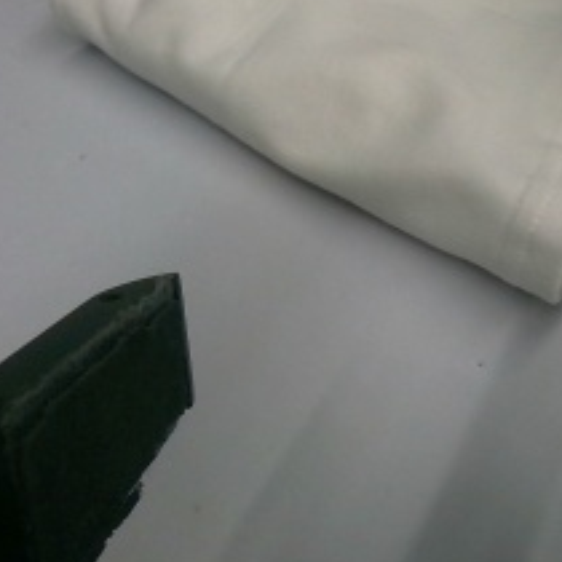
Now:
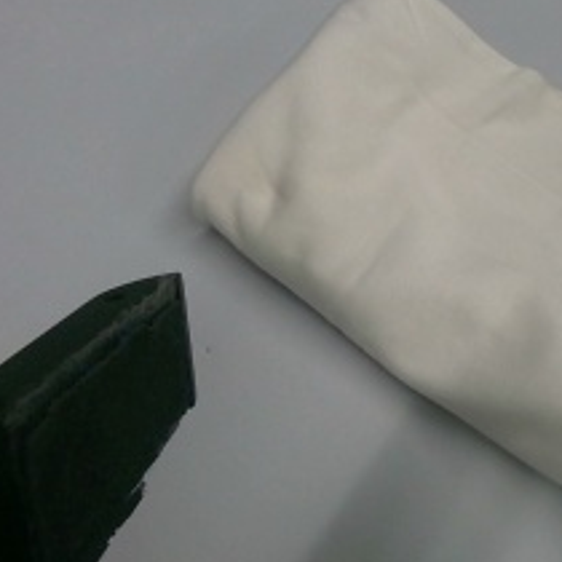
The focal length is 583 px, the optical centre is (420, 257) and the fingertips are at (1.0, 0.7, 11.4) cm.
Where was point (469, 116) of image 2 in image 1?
out of view
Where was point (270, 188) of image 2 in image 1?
out of view
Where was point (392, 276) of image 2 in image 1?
[271, 59]
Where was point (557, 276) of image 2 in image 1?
[456, 57]
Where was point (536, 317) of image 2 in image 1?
[429, 91]
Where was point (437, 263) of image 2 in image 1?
[322, 46]
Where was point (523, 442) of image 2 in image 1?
[416, 214]
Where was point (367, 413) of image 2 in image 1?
[257, 208]
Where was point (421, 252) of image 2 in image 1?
[305, 37]
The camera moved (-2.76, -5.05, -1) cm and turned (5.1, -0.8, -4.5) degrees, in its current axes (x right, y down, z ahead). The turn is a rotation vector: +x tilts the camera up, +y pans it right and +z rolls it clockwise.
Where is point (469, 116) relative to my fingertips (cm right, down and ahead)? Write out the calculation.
Same point in image 1: out of view, so can't triangulate
Estimated depth: about 22.7 cm
Right of the camera = (x - centre x) * depth / focal length = (469 - 420) * 22.7 / 583 = 1.9 cm
Down from the camera = (y - centre y) * depth / focal length = (116 - 257) * 22.7 / 583 = -5.5 cm
Offset = (right, down, depth) - fingertips = (1.9, -5.5, 22.7) - (1.0, 0.7, 11.4) = (0.9, -6.2, 11.3) cm
Between the fingers? no
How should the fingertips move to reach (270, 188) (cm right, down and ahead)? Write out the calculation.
Same point in image 1: out of view, so can't triangulate
Estimated depth: about 19.1 cm
Right of the camera = (x - centre x) * depth / focal length = (270 - 420) * 19.1 / 583 = -4.9 cm
Down from the camera = (y - centre y) * depth / focal length = (188 - 257) * 19.1 / 583 = -2.3 cm
Offset = (right, down, depth) - fingertips = (-4.9, -2.3, 19.1) - (1.0, 0.7, 11.4) = (-5.9, -3.0, 7.7) cm
Between the fingers? no
